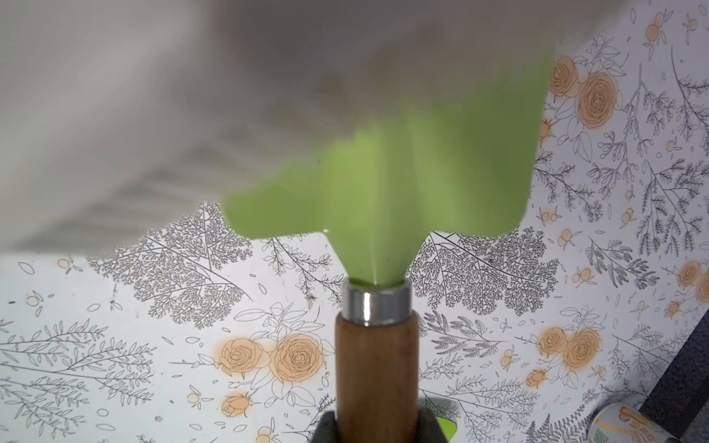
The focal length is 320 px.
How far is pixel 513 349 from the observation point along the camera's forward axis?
288mm

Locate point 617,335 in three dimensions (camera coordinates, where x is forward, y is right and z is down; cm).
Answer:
(31.2, 27.3, 11.0)

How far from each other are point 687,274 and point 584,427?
188 millimetres

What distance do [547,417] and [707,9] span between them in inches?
14.51

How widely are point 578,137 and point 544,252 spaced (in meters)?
0.092

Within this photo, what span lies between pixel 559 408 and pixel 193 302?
360 millimetres

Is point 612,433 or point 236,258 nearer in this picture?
point 236,258

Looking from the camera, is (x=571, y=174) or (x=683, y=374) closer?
(x=571, y=174)

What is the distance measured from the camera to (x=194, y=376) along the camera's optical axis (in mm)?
232

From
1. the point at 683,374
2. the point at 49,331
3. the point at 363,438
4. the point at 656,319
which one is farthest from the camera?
the point at 683,374

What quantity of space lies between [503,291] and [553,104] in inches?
5.72

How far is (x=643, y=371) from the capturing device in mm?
331

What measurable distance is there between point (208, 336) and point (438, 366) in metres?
0.187

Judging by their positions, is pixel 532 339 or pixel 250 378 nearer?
pixel 250 378

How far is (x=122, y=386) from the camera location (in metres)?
0.223

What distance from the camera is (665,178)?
28.6cm

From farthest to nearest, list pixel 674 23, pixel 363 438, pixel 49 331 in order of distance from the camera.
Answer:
pixel 674 23, pixel 49 331, pixel 363 438

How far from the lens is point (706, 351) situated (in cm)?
37.0

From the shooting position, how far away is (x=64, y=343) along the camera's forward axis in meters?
0.211

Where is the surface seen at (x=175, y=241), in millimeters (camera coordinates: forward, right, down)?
(214, -114, 13)

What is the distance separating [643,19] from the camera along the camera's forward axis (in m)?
0.250

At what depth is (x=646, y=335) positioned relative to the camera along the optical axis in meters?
0.321

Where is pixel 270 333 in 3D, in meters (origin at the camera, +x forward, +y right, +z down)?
(0.237, -0.061, 0.077)
